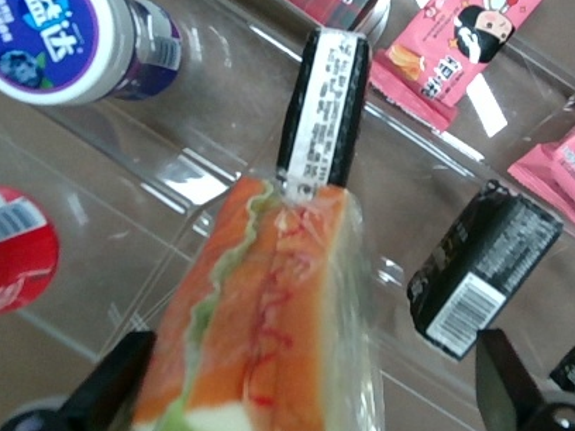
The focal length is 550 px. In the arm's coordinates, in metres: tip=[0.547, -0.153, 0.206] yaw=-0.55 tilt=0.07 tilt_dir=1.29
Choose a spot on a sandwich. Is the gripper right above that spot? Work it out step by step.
Sandwich: at (258, 333)
Spot straight below the gripper: (321, 335)
Offset right in the image ≈ -0.014 m
Offset up in the image ≈ 0.008 m
Image right, in the arm's axes = (cos(yaw), sin(yaw)) = (cos(-0.55), sin(-0.55)) = (0.853, -0.523)
Image up, in the arm's axes = (-sin(yaw), cos(yaw)) = (0.523, 0.853)
Move = offset right · image right + offset up · image up = -0.014 · (0.853, -0.523) + 0.008 · (0.523, 0.853) = (-0.008, 0.014) m
New position = tip + move = (0.547, -0.153) + (-0.008, 0.014) = (0.539, -0.139) m
Length of the move = √((-0.008)² + 0.014²) = 0.016 m
Lined up (within 0.02 m)? 0.016 < 0.02, so yes
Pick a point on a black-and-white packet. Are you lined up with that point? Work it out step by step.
Black-and-white packet: at (324, 104)
Spot straight below the gripper: (321, 335)
Offset right in the image ≈ -0.004 m
Offset up in the image ≈ 0.067 m
Image right, in the arm's axes = (cos(yaw), sin(yaw)) = (cos(-0.55), sin(-0.55)) = (0.853, -0.523)
Image up, in the arm's axes = (-sin(yaw), cos(yaw)) = (0.523, 0.853)
Move = offset right · image right + offset up · image up = -0.004 · (0.853, -0.523) + 0.067 · (0.523, 0.853) = (0.032, 0.059) m
New position = tip + move = (0.547, -0.153) + (0.032, 0.059) = (0.579, -0.094) m
Length of the move = √(0.032² + 0.059²) = 0.067 m
Lined up (within 0.02 m)? 0.067 ≥ 0.02, so no
